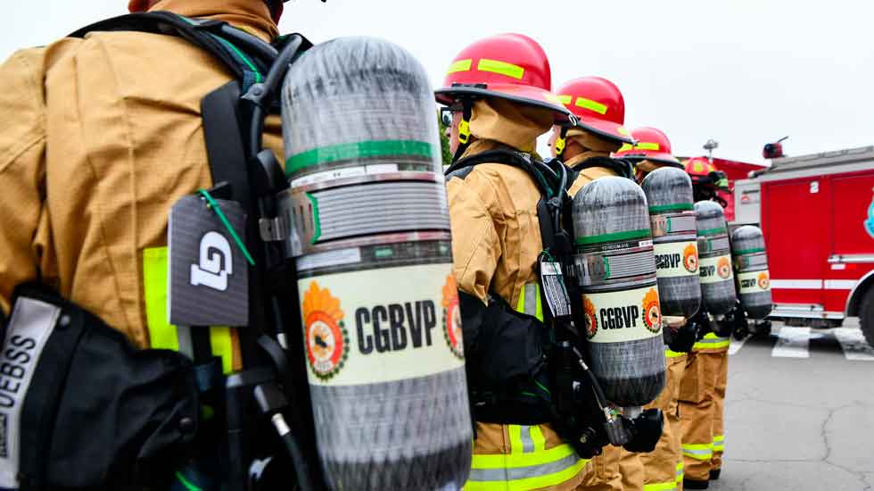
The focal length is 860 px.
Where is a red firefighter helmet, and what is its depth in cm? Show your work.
Pixel: (502, 73)
Opposite edges: (449, 70), (550, 79)
Apparent span = sqrt((550 - 449)**2 + (79 - 70)**2) = 101 px
Physical span ~ 24.9 cm
Depth = focal length * physical span / apparent span = 860 * 24.9 / 101 = 212.0 cm
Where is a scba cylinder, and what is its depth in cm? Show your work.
Pixel: (619, 289)
Opposite edges: (605, 178), (635, 405)
Apparent span = sqrt((635 - 605)**2 + (405 - 178)**2) = 229 px
Physical span ~ 49.1 cm
Depth = focal length * physical span / apparent span = 860 * 49.1 / 229 = 184.4 cm
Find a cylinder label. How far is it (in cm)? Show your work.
Pixel: (380, 324)
Opposite edges: (303, 333), (460, 317)
Apparent span = sqrt((460 - 303)**2 + (333 - 317)**2) = 158 px
Physical span ~ 18.4 cm
Depth = focal length * physical span / apparent span = 860 * 18.4 / 158 = 100.2 cm
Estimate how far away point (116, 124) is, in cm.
100.9
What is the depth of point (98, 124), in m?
1.003
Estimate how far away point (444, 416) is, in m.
1.016
